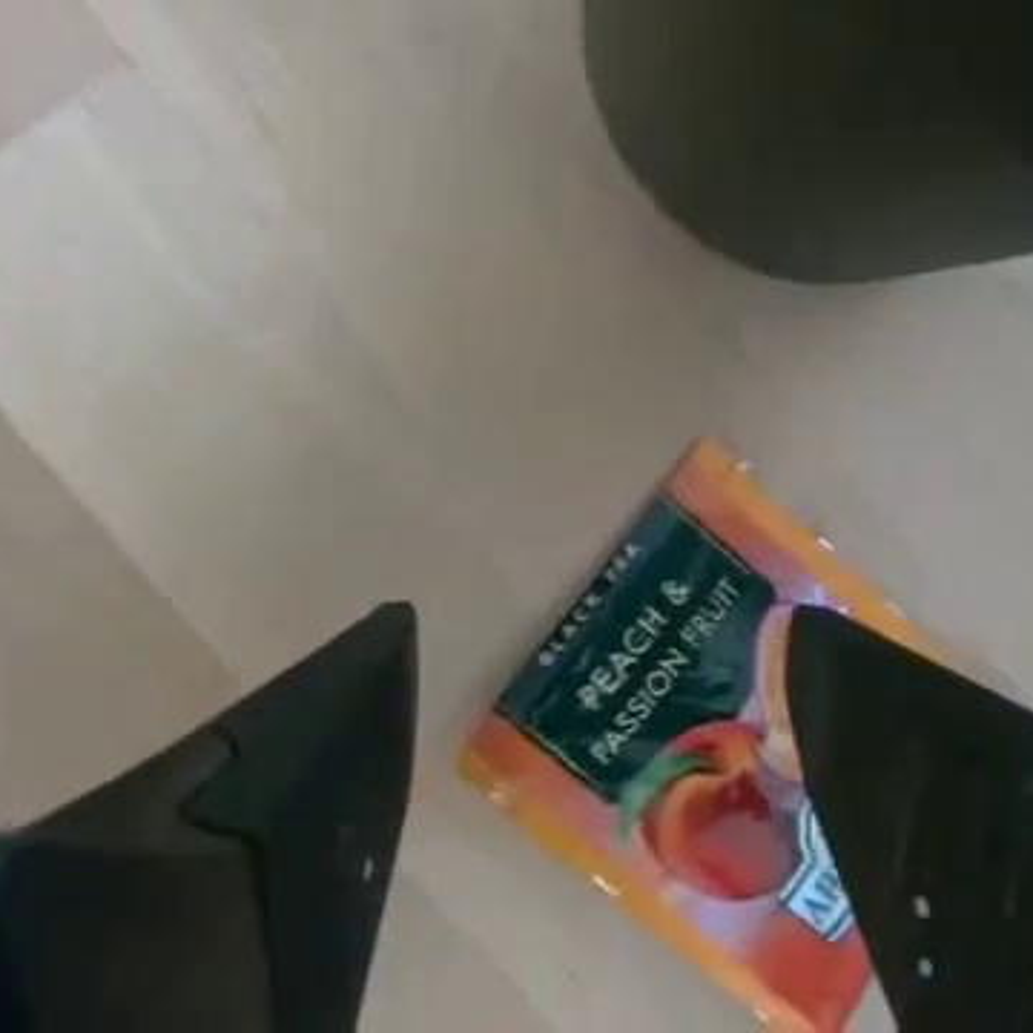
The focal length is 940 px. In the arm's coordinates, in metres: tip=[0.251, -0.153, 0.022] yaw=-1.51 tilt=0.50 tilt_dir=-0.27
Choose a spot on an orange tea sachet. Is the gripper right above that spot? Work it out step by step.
Orange tea sachet: at (675, 750)
Going straight down, the gripper lands at: (545, 655)
Gap right in the picture ≈ 0.021 m
Gap up in the picture ≈ -0.015 m
Picture right, in the arm's axes = (cos(yaw), sin(yaw)) = (cos(-1.51), sin(-1.51)) = (0.061, -0.998)
Picture up, in the arm's axes = (-sin(yaw), cos(yaw)) = (0.998, 0.061)
Move = gap right · picture right + gap up · picture up = 0.021 · (0.061, -0.998) + (-0.015) · (0.998, 0.061) = (-0.014, -0.022) m
Goal = tip + move = (0.251, -0.153) + (-0.014, -0.022) = (0.237, -0.175) m
Distance to move = √((-0.014)² + (-0.022)²) = 0.026 m
Lined up (within 0.02 m)? 0.026 ≥ 0.02, so no
